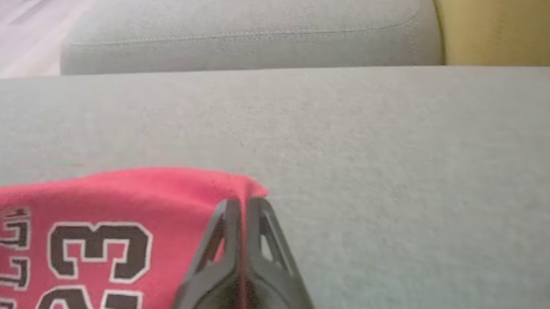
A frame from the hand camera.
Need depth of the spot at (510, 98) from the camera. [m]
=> Around 0.303 meters.
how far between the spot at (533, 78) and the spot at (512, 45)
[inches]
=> Around 5.1 inches, point to point.
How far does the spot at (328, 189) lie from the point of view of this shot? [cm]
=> It's roughly 23.7 centimeters from the lens.
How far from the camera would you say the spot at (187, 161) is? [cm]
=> I'd estimate 26.7 centimeters.
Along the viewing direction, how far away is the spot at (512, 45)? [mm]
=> The depth is 437 millimeters.
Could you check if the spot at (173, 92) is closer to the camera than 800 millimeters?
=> yes
